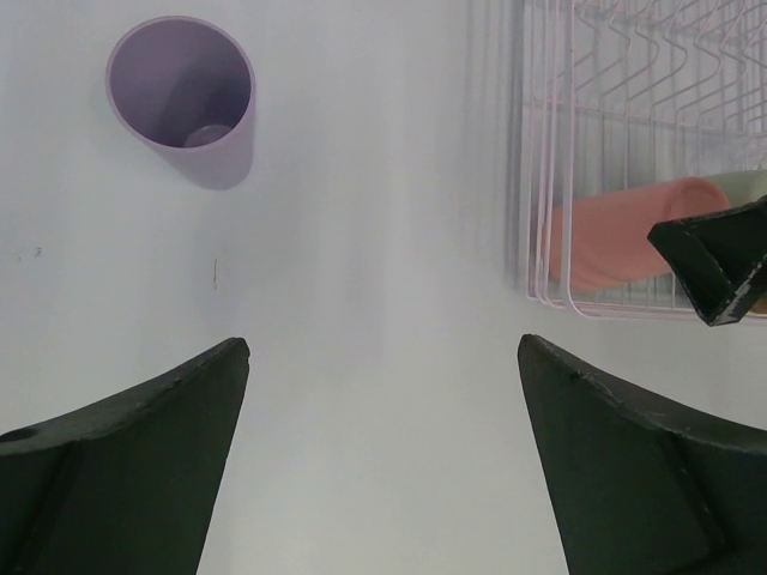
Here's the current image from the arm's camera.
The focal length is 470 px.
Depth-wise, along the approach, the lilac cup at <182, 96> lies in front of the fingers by 26 centimetres.
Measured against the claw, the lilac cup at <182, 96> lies left.
